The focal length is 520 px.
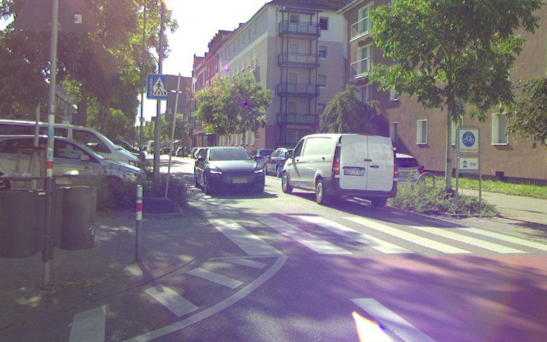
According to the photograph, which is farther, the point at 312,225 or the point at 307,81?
the point at 307,81

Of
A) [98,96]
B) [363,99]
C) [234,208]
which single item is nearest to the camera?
[98,96]

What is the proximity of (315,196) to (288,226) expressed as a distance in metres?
6.45

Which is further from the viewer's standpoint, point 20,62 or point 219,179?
point 219,179

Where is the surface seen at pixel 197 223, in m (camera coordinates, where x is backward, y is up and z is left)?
(-10.02, -0.96, 1.46)

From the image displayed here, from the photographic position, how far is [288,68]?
51347 mm

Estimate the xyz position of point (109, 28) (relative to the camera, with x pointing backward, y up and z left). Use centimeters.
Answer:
(-1875, 503, 603)

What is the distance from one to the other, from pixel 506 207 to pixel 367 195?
417cm

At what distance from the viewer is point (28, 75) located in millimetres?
9462

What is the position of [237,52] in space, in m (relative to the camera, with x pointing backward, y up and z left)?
(-62.71, 13.88, 4.43)

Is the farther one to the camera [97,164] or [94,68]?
[97,164]

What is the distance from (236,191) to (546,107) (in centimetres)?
1072

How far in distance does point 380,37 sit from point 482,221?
5.30 m

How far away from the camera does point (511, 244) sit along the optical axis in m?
8.87

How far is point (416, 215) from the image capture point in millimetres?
12753

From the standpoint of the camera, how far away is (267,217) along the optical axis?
1105cm

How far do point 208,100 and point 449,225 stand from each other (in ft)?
122

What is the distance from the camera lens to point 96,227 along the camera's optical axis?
29.6ft

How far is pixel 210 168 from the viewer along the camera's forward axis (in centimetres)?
1669

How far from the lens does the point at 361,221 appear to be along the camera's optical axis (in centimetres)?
1087

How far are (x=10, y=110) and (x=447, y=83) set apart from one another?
1065cm

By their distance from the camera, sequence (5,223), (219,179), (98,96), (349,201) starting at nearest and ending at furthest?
(5,223)
(98,96)
(349,201)
(219,179)

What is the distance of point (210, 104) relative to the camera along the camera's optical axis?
152 ft
